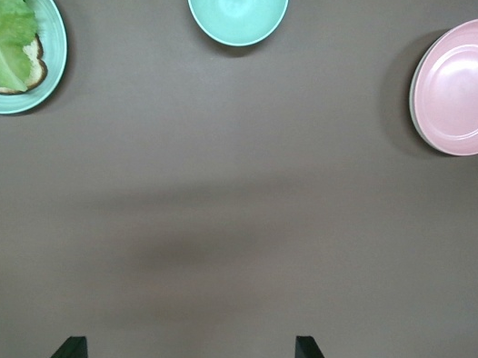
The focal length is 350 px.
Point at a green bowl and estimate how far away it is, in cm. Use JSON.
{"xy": [238, 13], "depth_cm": 50.1}
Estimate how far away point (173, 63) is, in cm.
52.5
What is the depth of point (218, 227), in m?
0.593
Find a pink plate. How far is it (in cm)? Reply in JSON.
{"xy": [459, 88], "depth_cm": 55.2}
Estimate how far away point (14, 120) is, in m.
0.531
